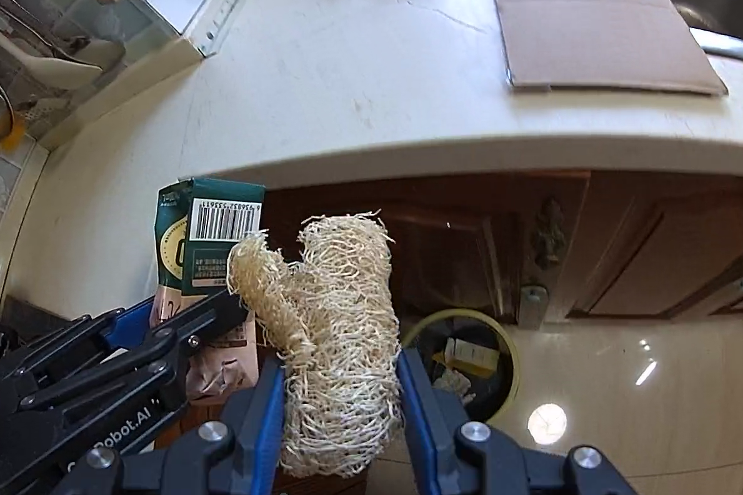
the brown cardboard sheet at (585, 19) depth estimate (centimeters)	19.7
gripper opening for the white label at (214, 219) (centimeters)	1.8
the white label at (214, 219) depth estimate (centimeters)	16.5
